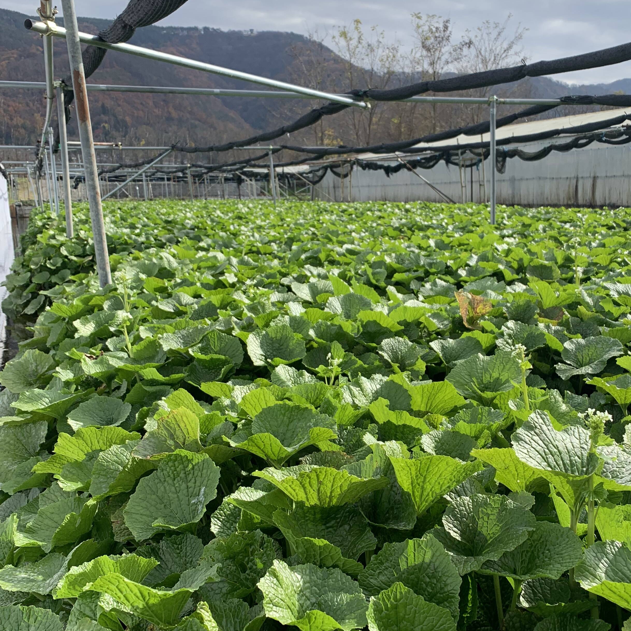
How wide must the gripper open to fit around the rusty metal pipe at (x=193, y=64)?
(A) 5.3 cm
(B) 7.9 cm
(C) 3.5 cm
(C)

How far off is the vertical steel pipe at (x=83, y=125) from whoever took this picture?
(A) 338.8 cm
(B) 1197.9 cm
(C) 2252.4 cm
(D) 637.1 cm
(A)

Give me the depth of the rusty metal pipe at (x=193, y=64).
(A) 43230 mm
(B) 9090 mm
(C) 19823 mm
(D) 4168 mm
(D)

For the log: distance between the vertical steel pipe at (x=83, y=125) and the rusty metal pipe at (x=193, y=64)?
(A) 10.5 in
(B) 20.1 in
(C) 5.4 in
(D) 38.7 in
(D)

